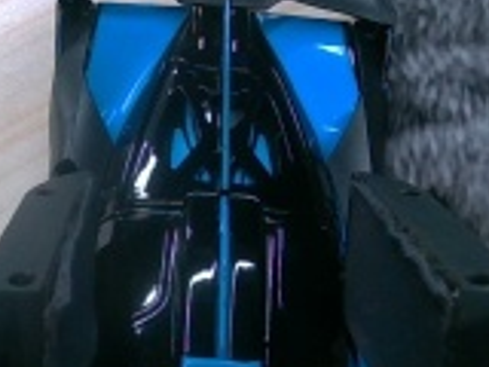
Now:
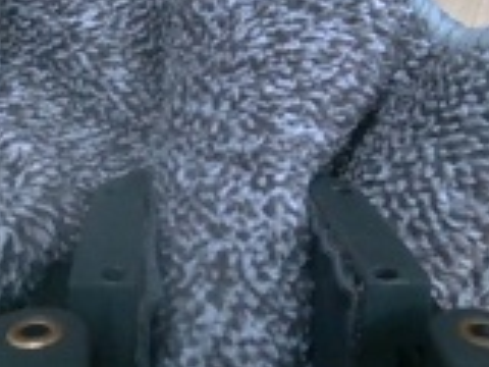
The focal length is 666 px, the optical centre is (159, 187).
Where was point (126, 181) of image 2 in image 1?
moved
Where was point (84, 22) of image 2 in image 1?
out of view
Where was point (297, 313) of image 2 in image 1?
moved
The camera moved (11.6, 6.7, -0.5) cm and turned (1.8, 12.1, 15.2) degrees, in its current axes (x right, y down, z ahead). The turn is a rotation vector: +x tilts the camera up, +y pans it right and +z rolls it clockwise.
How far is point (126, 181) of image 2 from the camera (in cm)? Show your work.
In image 1: it moved, so can't triangulate
Depth by eye ≈ 9.5 cm
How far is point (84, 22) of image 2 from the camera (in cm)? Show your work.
In image 1: out of view, so can't triangulate
Depth by eye ≈ 11.1 cm
